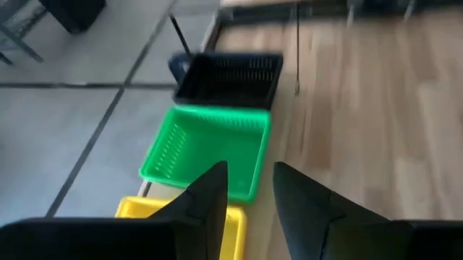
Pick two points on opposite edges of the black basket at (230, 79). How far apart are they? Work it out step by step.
Real span ≈ 16.6 cm
Edge pixels: (178, 80), (277, 81)
Span in the image = √((277 - 178)² + (81 - 80)²) = 99 px
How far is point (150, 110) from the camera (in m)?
1.79
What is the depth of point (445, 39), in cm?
42.9
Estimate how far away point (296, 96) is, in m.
0.45
